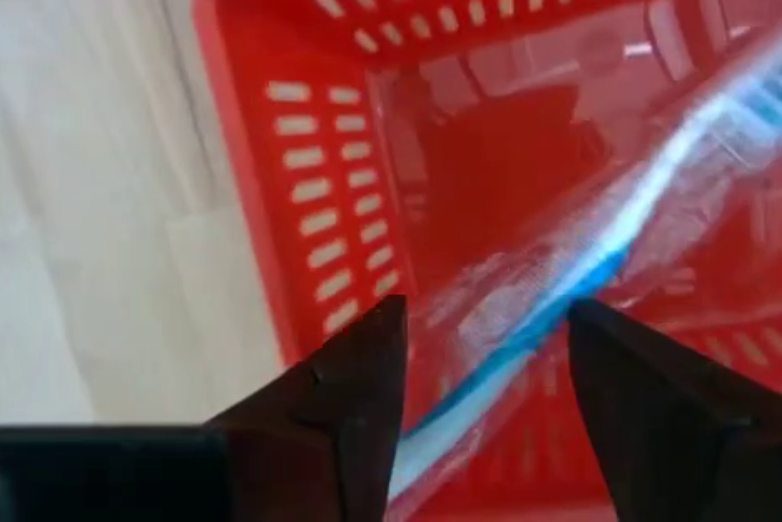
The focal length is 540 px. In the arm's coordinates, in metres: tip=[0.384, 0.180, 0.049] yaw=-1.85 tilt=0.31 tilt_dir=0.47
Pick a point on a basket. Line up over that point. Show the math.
Basket: pixel (298, 171)
Going straight down, the gripper lands at: (502, 275)
Gap right in the picture: about -0.042 m
Gap up in the picture: about 0.029 m
Picture right, in the arm's axes = (cos(yaw), sin(yaw)) = (cos(-1.85), sin(-1.85)) = (-0.276, -0.961)
Picture up, in the arm's axes = (-sin(yaw), cos(yaw)) = (0.961, -0.276)
Move = gap right * picture right + gap up * picture up = -0.042 * (-0.276, -0.961) + 0.029 * (0.961, -0.276) = (0.039, 0.032) m
New position = tip + move = (0.384, 0.180) + (0.039, 0.032) = (0.423, 0.212) m
Distance to move = sqrt(0.039^2 + 0.032^2) = 0.050 m
Lined up already (within 0.02 m)? 0.050 >= 0.02, so no
